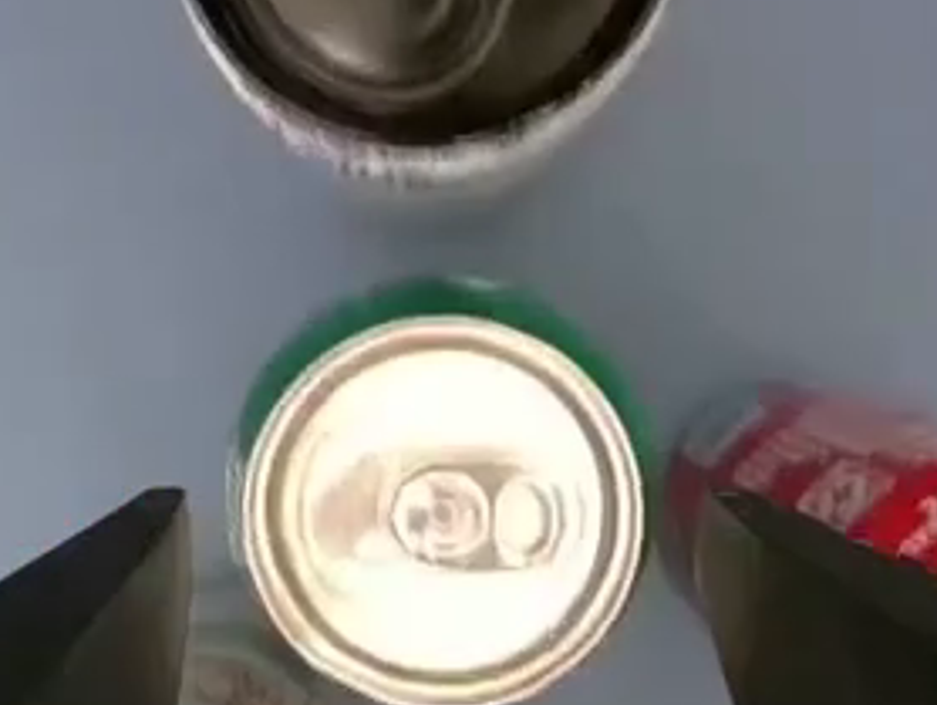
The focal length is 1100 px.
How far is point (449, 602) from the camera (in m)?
0.150
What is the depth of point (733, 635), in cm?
9.8
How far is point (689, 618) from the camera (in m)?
0.271
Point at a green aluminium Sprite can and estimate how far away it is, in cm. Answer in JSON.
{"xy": [436, 470], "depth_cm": 15.0}
